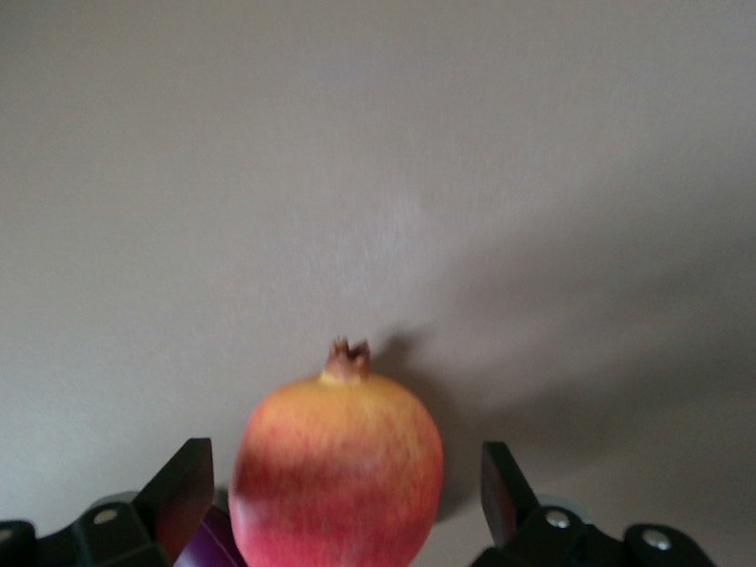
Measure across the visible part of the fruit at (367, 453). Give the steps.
True size ≈ 6.7 cm
Endpoints: (238, 453), (441, 453)
Apparent size = 441 - 238 = 203 px
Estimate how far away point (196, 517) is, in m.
0.14
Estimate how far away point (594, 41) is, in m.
0.17
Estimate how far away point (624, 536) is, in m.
0.10
